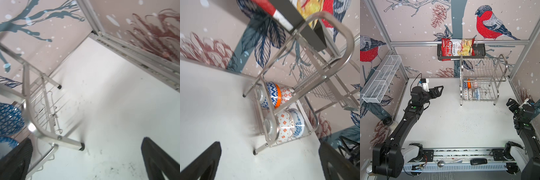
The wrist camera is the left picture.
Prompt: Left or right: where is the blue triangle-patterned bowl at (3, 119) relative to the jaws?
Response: Left

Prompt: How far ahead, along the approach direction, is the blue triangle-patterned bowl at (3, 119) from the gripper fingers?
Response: 22 centimetres

